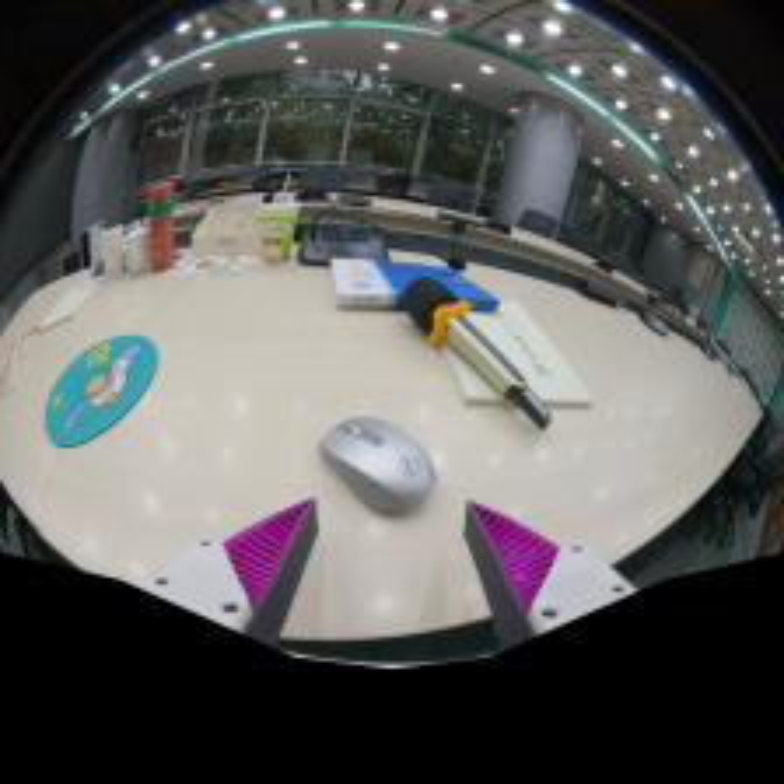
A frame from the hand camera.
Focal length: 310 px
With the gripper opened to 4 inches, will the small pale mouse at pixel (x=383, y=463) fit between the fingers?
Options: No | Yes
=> Yes
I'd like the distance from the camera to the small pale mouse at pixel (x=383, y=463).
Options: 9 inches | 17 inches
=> 9 inches
